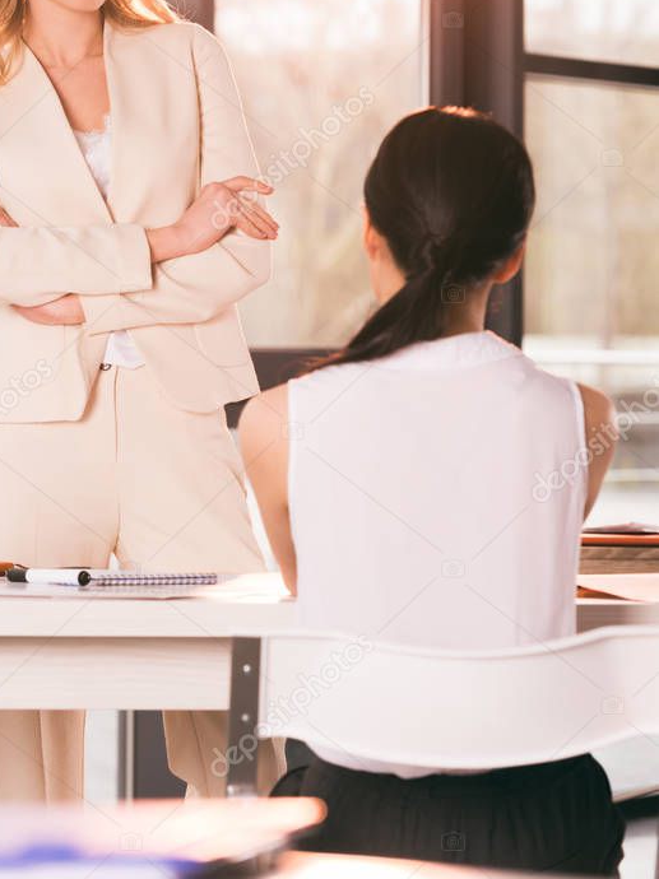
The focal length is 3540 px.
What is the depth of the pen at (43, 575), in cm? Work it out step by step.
Opposite edges: (5, 574), (92, 579)
True size across the view: about 10.1 cm
Apparent size = sqrt((92 - 5)^2 + (579 - 574)^2) = 87 px
Distance from the camera = focal length * true size / apparent size = 3540 * 10.1 / 87 = 411.0 cm
